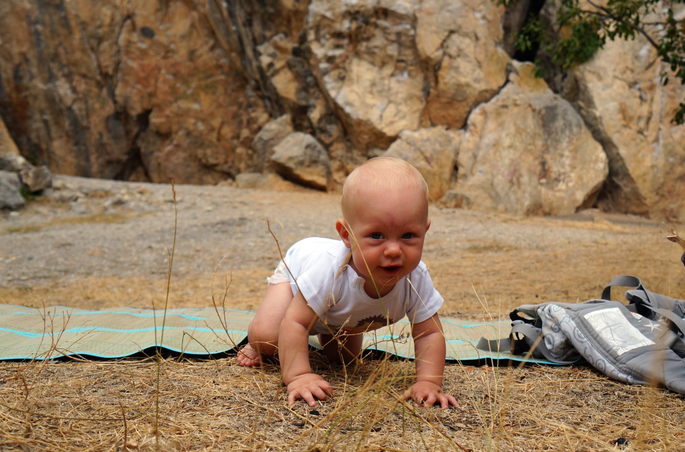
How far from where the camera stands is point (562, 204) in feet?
33.5

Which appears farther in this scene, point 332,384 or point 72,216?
point 72,216

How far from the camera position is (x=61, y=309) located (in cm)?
284

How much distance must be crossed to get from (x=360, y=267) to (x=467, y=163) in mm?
9403

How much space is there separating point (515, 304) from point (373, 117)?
825 centimetres

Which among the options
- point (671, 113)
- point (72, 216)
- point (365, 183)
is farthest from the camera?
point (671, 113)

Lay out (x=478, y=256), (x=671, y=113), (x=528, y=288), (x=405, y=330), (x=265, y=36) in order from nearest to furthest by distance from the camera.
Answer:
1. (x=405, y=330)
2. (x=528, y=288)
3. (x=478, y=256)
4. (x=671, y=113)
5. (x=265, y=36)

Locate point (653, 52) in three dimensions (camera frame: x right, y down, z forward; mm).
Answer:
(6300, -3516, 10438)

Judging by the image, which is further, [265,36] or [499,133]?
[265,36]

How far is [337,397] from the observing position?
164 cm

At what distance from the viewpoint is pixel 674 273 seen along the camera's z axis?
390cm

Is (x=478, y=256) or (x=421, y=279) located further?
(x=478, y=256)

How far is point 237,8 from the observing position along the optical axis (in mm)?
12781

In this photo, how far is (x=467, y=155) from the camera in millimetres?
10695

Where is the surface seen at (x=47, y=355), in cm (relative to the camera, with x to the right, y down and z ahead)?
(-95, 42, 166)

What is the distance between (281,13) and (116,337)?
1154 cm

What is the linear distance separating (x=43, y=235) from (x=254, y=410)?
618 cm

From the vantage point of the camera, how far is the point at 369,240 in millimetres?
1576

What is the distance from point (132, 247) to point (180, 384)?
180 inches

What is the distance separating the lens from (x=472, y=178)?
1028cm

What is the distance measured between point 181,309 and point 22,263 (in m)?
3.09

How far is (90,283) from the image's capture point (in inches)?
170

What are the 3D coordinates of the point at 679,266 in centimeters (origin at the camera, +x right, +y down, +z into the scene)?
(266, 32, 406)
